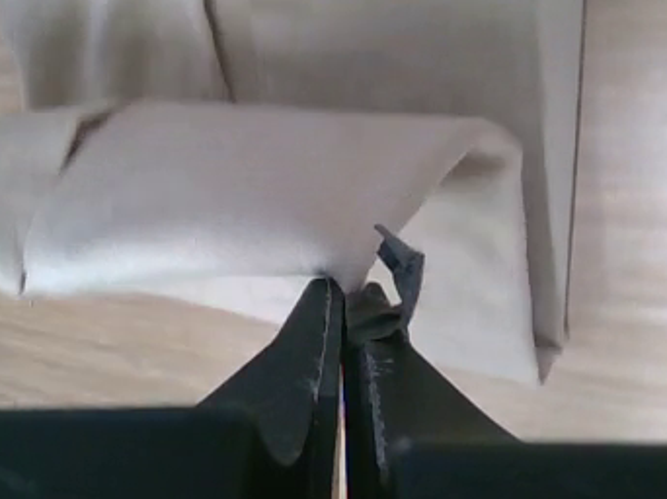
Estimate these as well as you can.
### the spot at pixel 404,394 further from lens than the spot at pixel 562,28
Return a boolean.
False

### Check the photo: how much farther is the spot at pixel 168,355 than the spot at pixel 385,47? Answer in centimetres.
Approx. 15.0 cm

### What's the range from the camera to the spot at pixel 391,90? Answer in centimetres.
Approx. 23.3 cm

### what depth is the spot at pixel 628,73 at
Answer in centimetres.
Approx. 19.9 cm

